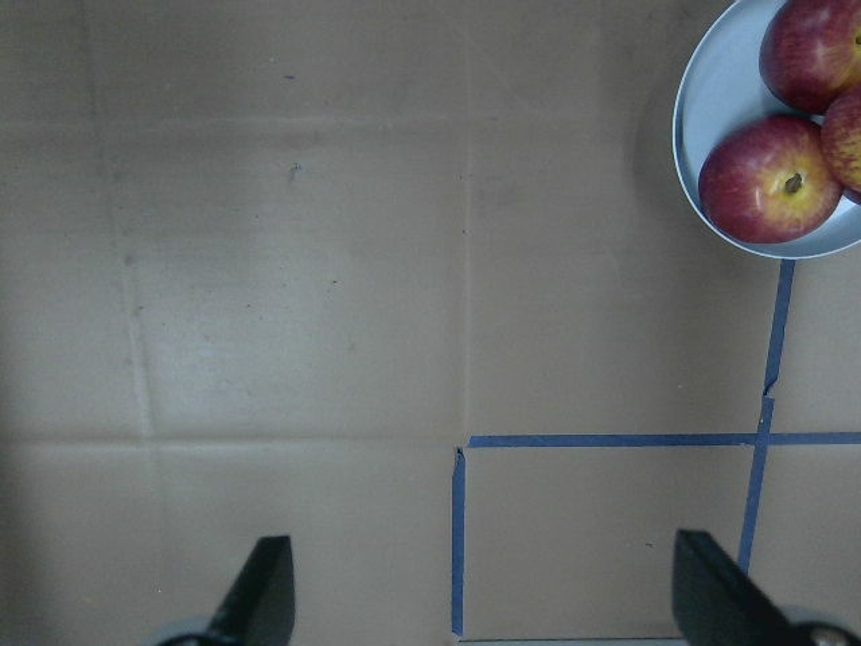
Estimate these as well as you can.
**Question:** left or right of the gripper, the plate @ [724, 94]?
**Answer:** Right.

**Question:** Find the gripper-frame vertical offset from the pointing axis to the plate @ [724, 94]. Use mm.
**Answer:** Up: 184 mm.

**Question:** How far ahead, along the approach direction, is the plate @ [724, 94] from the gripper fingers in mm?
**Answer:** 277 mm.

